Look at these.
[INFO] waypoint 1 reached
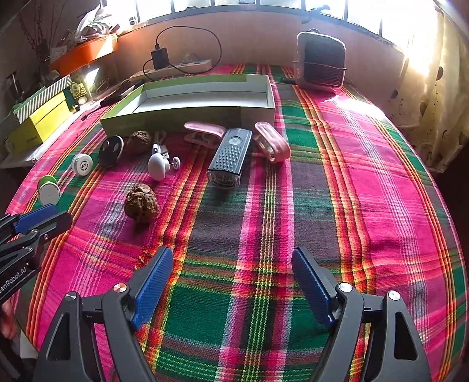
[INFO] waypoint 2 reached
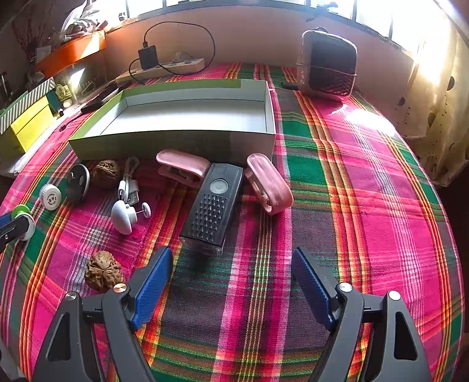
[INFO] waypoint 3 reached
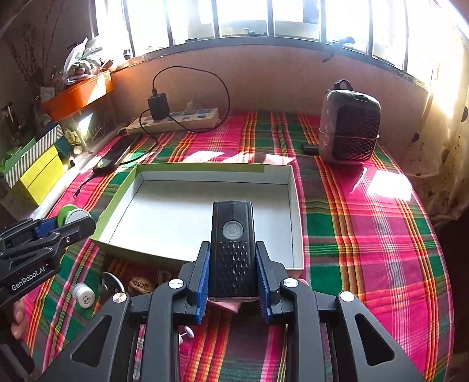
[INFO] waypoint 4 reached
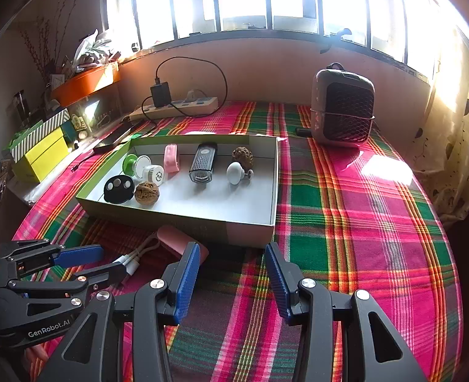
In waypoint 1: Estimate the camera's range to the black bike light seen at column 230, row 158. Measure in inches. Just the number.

6.1

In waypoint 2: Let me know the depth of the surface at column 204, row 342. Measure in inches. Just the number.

3.3

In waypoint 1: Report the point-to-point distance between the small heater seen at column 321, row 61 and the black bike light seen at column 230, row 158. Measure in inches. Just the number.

12.7

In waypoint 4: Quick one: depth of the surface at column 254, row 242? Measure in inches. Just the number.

6.2

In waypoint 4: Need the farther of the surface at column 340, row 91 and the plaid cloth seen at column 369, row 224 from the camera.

surface at column 340, row 91

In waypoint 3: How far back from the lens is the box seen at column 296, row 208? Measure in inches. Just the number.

8.0

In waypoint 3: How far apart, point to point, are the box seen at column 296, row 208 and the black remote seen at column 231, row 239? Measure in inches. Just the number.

4.6

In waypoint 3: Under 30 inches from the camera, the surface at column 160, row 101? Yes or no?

Yes.

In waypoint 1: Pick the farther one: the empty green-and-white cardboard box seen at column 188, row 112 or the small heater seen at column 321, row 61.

small heater

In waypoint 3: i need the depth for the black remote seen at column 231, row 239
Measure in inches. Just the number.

4.3

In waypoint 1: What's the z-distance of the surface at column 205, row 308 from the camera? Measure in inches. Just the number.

3.9

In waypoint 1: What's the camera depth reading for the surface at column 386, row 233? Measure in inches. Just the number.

4.8

